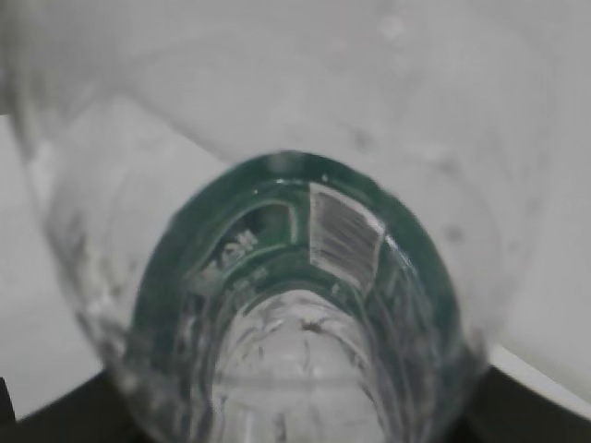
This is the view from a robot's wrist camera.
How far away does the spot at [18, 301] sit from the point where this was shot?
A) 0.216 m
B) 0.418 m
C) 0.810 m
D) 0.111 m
B
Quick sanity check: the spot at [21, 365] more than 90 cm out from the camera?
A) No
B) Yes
A
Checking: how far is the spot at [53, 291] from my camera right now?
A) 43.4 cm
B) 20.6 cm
A
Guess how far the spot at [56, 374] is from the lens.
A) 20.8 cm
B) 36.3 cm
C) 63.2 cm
B
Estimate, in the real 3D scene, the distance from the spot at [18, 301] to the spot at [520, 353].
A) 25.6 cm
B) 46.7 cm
B
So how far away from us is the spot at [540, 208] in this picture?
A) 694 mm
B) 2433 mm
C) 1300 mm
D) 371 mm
D
